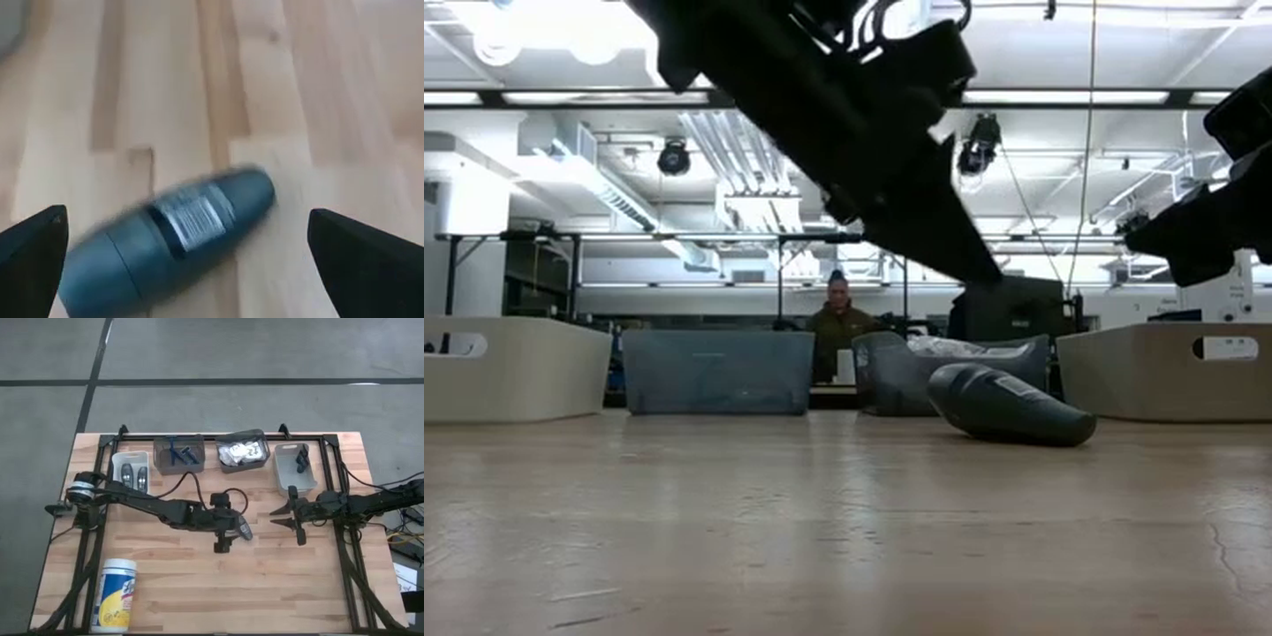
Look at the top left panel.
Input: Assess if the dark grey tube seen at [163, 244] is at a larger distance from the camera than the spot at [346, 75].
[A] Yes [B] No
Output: [B]
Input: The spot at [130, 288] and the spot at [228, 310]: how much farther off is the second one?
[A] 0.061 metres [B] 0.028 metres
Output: [B]
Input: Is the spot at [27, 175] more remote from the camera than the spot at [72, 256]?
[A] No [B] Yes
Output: [B]
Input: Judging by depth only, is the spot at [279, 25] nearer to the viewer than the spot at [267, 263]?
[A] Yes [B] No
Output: [B]
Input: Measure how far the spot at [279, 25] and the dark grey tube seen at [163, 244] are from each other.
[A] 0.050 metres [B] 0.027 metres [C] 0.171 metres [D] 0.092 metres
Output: [C]
